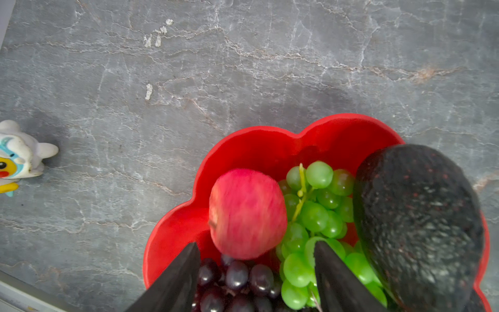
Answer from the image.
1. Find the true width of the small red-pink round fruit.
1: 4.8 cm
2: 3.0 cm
1
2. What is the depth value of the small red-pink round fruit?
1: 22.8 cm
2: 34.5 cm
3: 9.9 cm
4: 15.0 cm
3
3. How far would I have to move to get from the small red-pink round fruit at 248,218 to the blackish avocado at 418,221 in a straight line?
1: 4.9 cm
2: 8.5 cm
2
